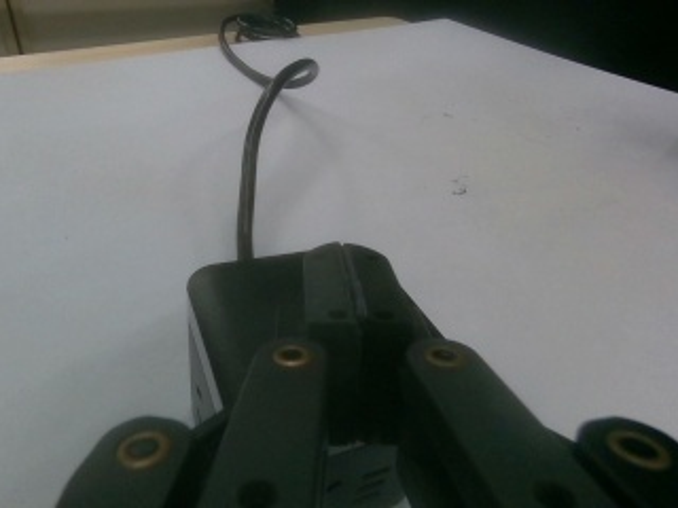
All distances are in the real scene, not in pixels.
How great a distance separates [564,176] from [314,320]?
333 millimetres

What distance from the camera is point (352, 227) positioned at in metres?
0.260

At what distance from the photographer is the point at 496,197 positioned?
0.316 meters

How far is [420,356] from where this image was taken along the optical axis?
7.5 centimetres

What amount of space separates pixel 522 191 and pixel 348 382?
0.934ft

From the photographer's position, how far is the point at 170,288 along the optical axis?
0.658ft

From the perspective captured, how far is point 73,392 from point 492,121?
38.9 centimetres

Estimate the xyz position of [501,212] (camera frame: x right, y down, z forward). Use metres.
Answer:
(0.101, -0.026, 0.300)

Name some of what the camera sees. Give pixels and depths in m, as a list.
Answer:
- box (272, 307): 0.106 m

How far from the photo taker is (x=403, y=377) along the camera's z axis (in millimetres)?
75

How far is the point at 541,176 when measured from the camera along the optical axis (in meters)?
0.352

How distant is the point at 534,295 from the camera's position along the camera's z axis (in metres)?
0.243

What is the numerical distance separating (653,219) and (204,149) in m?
0.307

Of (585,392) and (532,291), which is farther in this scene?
(532,291)

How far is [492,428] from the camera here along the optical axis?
6.0cm

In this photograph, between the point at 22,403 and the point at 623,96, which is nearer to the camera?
the point at 22,403

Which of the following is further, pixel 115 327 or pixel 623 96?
pixel 623 96

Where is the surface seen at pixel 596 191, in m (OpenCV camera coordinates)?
(0.184, -0.045, 0.348)
